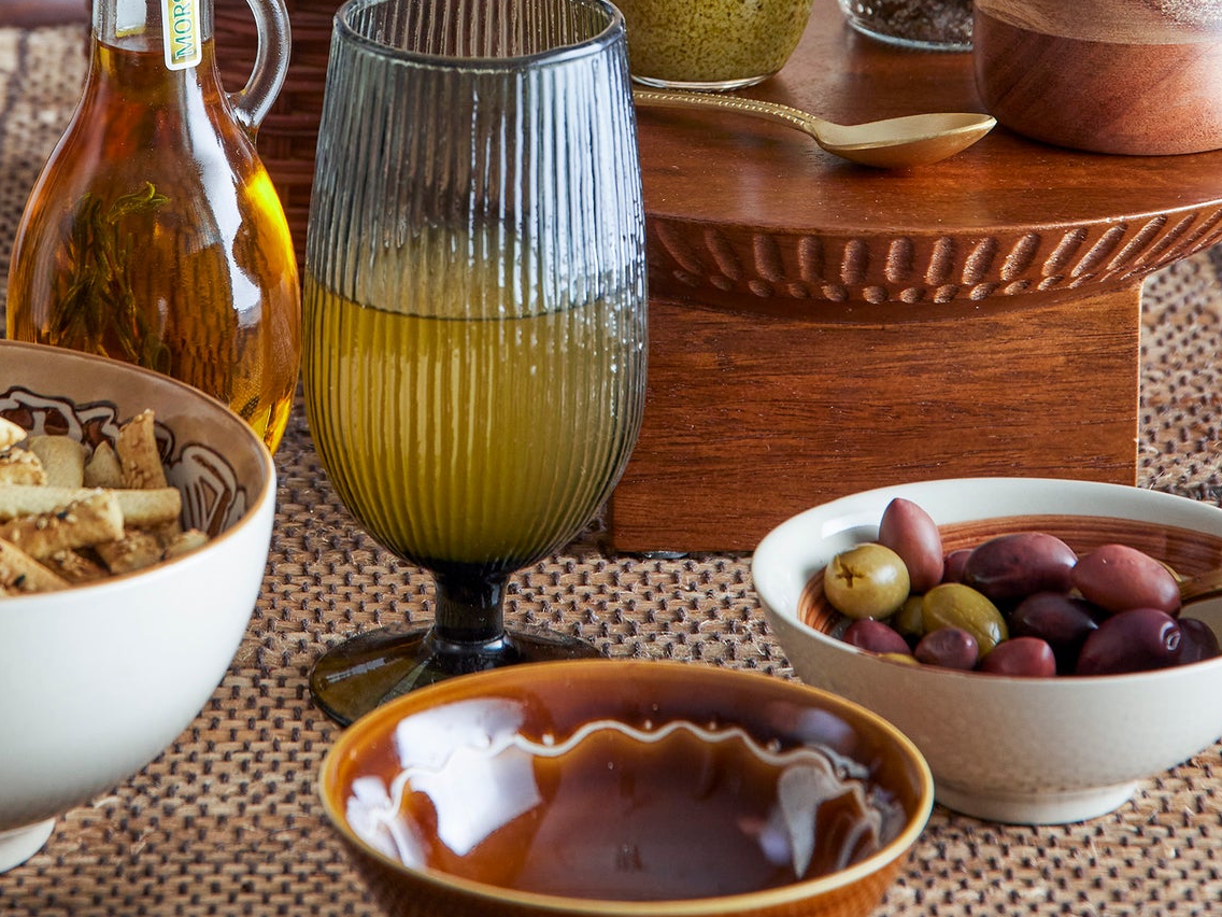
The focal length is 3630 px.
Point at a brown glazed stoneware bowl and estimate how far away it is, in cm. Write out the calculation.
Location: (624, 832)
Opposite edges: (336, 828), (917, 836)
Apparent span = √((917 - 336)² + (836 - 828)²) = 581 px
Physical span ≈ 12.7 cm
Depth = focal length × physical span / apparent span = 3630 × 12.7 / 581 = 79.3 cm
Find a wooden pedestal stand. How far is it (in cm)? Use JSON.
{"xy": [908, 290], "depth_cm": 94.9}
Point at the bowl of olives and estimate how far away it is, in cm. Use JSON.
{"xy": [1031, 632], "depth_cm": 85.9}
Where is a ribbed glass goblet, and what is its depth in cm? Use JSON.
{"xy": [471, 300], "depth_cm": 86.2}
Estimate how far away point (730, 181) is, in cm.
95.3
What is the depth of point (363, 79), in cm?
86.1
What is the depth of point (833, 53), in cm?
105.0
